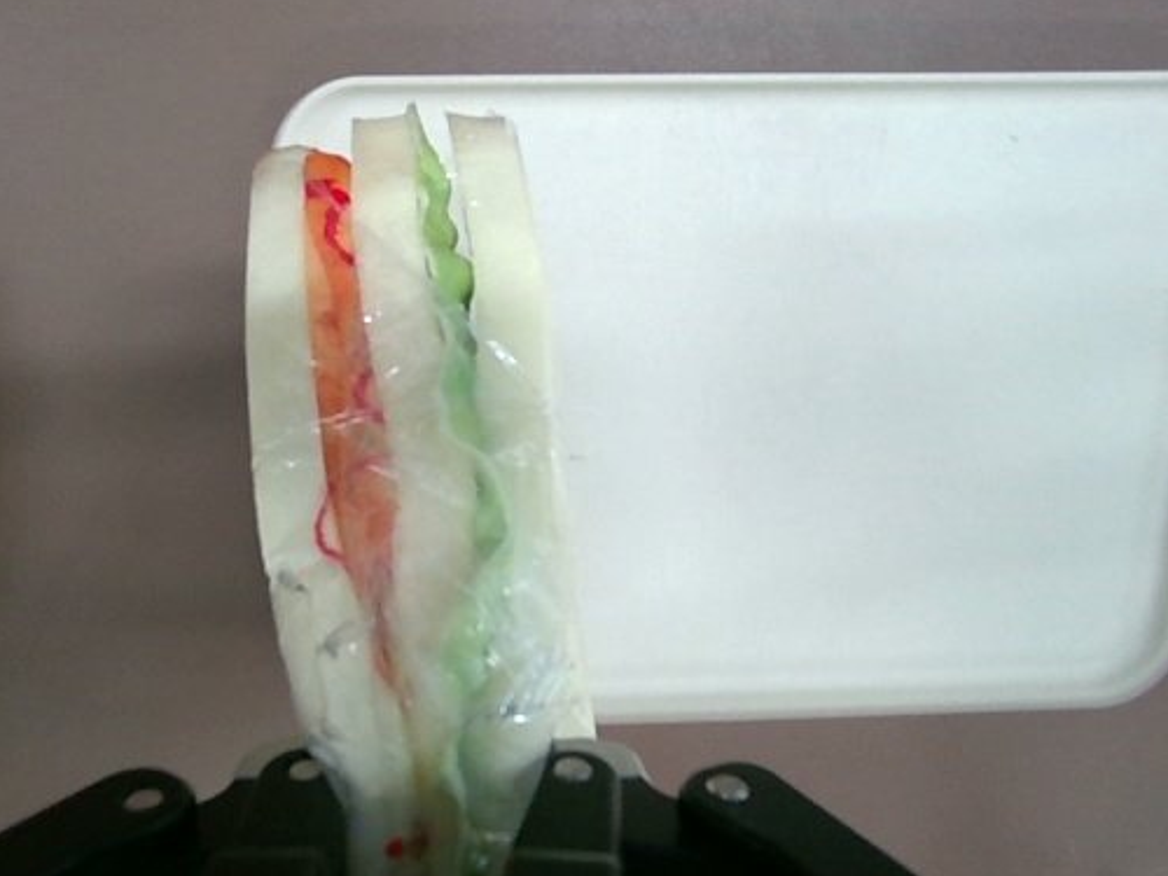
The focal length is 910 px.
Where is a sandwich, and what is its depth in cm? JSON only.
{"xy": [400, 470], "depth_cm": 12.4}
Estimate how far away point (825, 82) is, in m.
0.341
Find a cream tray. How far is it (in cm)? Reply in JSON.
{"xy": [863, 398], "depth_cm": 37.1}
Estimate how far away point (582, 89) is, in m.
0.339
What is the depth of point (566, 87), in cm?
33.8
